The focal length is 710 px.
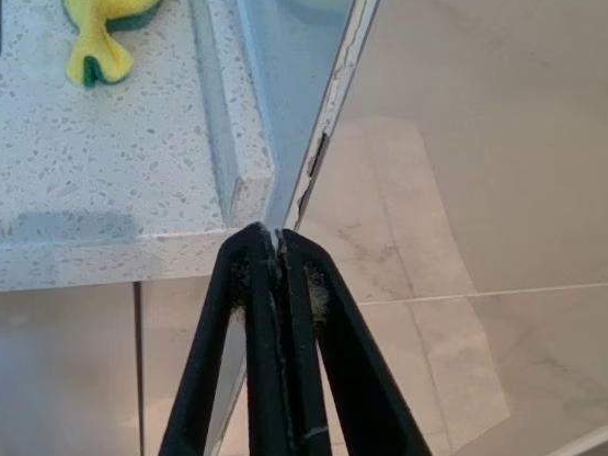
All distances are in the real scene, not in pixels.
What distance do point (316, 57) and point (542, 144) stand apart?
3.41 inches

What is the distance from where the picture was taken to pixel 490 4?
0.201 metres

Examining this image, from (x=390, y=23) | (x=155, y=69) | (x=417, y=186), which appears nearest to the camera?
(x=390, y=23)

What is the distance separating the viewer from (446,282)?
340 mm

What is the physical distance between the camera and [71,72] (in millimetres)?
330

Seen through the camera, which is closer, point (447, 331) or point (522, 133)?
point (522, 133)

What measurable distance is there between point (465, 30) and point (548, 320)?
9.26 inches

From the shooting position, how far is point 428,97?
0.229 m

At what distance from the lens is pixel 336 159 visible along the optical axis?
250 mm

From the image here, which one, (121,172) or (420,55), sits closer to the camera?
(420,55)

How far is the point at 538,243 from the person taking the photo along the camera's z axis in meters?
0.322

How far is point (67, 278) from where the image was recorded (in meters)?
0.301

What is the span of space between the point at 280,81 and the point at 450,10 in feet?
0.270

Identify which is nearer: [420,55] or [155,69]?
[420,55]

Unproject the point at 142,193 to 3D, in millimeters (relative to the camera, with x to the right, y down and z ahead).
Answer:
(-72, -15, 310)

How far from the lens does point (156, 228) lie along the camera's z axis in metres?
0.302

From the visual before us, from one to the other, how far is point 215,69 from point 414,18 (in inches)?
5.26

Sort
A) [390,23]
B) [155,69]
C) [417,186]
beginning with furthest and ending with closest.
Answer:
[155,69] > [417,186] > [390,23]

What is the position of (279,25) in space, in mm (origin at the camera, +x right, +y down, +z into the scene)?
(-10, -73, 267)

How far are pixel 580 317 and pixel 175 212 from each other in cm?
23.1

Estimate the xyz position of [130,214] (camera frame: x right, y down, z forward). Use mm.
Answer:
(-76, -6, 303)

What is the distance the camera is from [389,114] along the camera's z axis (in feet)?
0.767

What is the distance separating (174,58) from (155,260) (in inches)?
4.24
